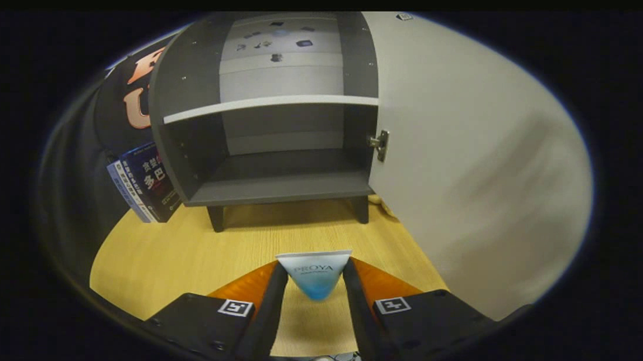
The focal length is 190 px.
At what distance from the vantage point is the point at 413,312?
0.056 m

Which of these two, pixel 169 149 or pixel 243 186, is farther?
pixel 243 186

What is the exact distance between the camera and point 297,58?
466 mm

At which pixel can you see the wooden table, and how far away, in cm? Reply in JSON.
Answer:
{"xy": [170, 260], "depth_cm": 27.6}

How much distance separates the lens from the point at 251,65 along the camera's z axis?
0.452 m

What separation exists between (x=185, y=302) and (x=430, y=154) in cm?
25.9

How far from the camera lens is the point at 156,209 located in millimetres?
369

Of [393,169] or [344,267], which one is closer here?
[344,267]

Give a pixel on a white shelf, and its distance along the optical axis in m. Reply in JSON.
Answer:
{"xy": [269, 102], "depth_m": 0.260}

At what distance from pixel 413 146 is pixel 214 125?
48.8cm

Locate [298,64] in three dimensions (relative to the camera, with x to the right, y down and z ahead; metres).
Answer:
(-0.064, -0.407, 0.478)

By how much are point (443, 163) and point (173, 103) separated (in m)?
0.440

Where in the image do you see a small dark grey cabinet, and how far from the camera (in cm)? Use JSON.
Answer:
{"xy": [280, 185], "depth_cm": 37.5}

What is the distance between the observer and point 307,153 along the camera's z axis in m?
0.570

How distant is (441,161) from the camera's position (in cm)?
18.0

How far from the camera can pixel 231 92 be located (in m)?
0.487

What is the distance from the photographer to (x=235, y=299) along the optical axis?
0.245ft

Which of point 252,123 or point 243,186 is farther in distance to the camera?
point 252,123

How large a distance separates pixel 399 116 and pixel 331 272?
242 mm

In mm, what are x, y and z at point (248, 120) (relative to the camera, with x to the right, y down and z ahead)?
(-220, -217, 535)
